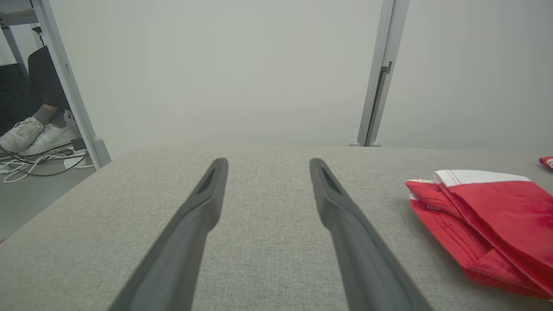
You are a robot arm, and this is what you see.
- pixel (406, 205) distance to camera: 28.1cm
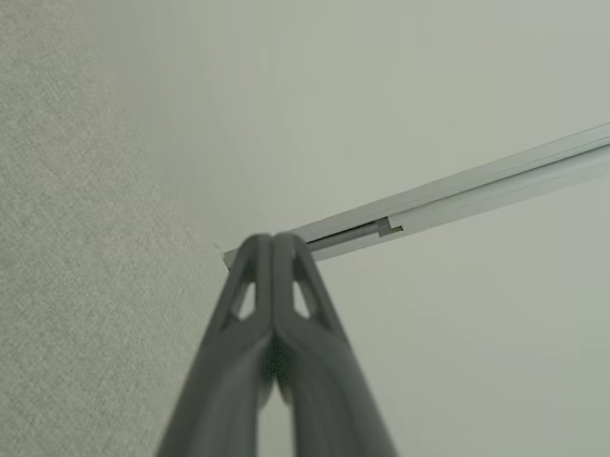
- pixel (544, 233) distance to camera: 74.6cm
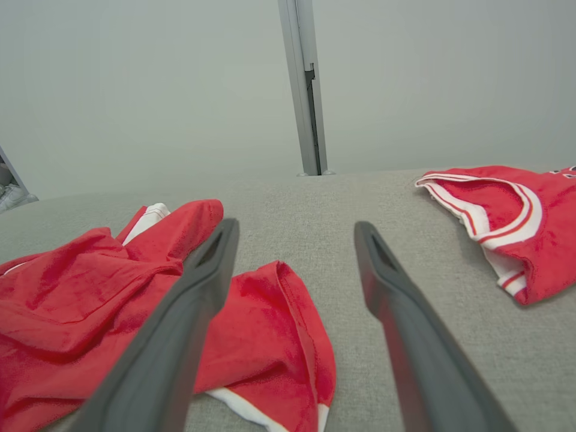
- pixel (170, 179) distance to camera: 86.9cm
